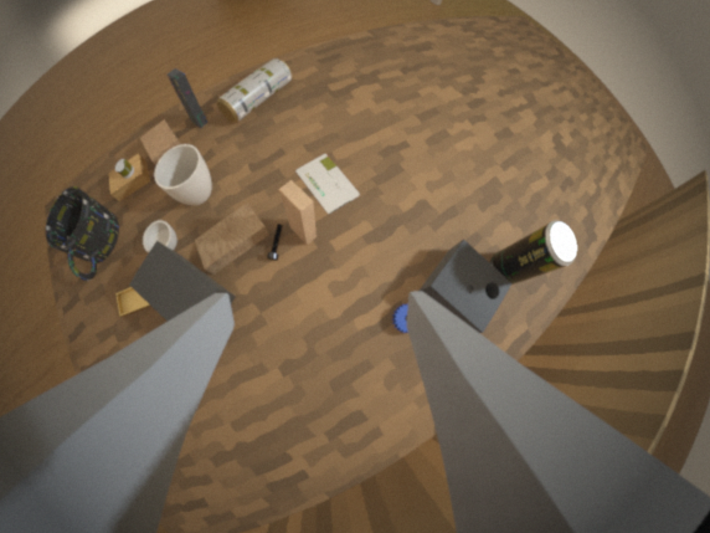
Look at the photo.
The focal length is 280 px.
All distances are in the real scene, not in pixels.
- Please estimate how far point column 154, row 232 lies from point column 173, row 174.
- about 90 millimeters
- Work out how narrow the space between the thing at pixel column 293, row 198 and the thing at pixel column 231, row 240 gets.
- about 30 millimeters
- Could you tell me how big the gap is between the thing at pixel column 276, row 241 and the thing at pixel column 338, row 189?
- about 61 millimeters
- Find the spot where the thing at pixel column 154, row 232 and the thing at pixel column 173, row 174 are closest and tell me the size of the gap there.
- about 34 millimeters
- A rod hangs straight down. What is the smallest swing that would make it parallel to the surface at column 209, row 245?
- about 62°
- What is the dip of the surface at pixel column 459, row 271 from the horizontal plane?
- about 0°
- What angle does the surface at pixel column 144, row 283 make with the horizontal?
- about 0°
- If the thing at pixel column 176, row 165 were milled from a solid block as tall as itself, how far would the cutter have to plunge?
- about 71 millimeters
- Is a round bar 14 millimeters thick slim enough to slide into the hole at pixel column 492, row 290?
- yes
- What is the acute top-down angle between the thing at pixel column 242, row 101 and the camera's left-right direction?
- about 53°
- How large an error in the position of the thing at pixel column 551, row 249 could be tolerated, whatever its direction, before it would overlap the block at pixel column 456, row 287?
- about 11 millimeters
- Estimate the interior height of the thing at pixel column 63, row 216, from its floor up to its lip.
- about 90 millimeters
